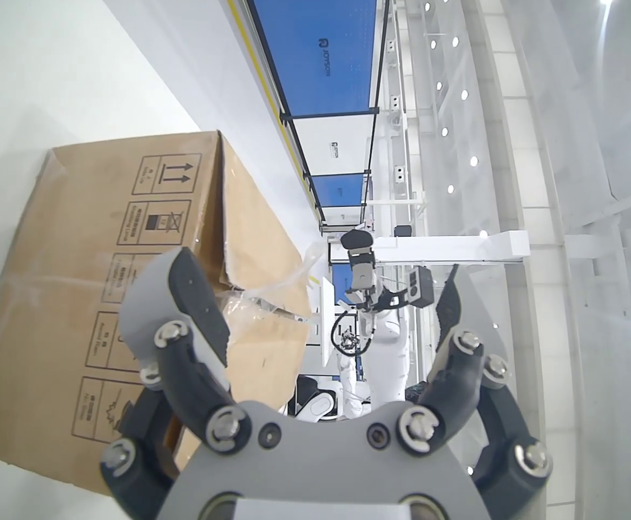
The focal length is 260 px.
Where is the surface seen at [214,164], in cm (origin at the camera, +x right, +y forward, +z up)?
(-7.3, 18.5, 6.9)

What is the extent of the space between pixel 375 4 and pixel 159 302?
2.684 meters

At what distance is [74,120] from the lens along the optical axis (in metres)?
0.234

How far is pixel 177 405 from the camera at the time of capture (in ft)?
0.225

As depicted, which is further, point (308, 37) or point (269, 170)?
point (269, 170)

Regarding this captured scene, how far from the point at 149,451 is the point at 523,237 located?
271.64 inches

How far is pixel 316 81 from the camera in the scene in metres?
2.566

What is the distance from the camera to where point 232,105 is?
1.881 m

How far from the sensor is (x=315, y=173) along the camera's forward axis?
438.7 cm

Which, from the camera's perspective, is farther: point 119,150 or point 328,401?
point 328,401

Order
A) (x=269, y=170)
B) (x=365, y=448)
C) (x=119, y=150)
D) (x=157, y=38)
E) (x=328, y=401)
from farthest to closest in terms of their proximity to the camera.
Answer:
(x=269, y=170) > (x=328, y=401) > (x=157, y=38) > (x=119, y=150) > (x=365, y=448)

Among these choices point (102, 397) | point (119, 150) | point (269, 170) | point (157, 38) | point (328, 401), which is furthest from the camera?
point (269, 170)

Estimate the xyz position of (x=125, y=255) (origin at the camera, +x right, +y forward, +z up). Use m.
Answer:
(-0.130, 0.177, 0.003)

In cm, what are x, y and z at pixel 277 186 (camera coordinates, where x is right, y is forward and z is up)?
(-44.2, 306.8, 87.3)

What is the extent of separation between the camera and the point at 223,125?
174.8cm

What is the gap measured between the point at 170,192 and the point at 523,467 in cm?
22.4

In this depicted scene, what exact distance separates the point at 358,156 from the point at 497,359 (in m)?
4.137

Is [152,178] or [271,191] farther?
[271,191]

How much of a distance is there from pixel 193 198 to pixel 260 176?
248.8 centimetres

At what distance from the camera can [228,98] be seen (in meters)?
1.800

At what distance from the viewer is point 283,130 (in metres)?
3.170

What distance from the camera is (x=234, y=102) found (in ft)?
6.223

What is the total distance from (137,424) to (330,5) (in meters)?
2.689
